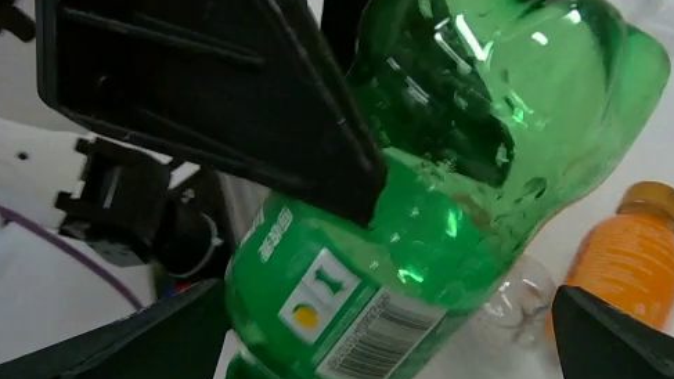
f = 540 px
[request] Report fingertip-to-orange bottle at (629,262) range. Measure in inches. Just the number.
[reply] 7.8
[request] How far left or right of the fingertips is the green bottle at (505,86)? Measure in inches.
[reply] right: 1.0
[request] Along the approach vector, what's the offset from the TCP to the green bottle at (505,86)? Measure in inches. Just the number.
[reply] 0.7
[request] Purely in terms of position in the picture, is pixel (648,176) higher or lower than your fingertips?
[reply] higher
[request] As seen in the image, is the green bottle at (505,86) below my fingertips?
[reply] no
